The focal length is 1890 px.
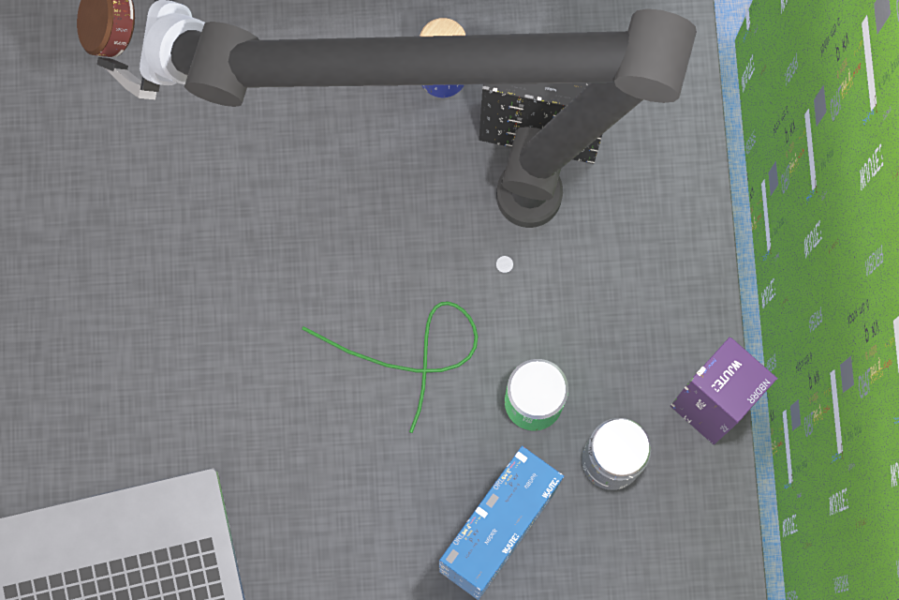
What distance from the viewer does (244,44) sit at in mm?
1980

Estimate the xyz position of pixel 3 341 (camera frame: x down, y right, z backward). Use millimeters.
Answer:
(53, -568, -2402)

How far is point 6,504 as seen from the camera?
2.36m

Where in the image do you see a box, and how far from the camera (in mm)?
(723, 391), 2188 mm

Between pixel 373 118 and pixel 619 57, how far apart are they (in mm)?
701

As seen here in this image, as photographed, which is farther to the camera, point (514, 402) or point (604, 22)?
point (604, 22)

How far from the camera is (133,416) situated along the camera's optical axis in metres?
2.38

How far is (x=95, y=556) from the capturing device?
2335mm

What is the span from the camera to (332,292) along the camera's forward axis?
2.42 metres

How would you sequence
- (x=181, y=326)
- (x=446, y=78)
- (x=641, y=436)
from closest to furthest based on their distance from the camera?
1. (x=446, y=78)
2. (x=641, y=436)
3. (x=181, y=326)

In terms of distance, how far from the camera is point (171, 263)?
2424mm

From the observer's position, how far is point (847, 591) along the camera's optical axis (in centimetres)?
268.2

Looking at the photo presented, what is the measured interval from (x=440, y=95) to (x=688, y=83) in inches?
12.87

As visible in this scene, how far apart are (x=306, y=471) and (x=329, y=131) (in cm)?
44.4

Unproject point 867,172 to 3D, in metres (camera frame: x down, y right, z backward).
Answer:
(-0.165, 0.539, -2.432)

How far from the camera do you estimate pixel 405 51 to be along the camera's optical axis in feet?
6.24

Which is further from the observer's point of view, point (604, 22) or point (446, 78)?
point (604, 22)

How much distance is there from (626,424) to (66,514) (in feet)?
2.31
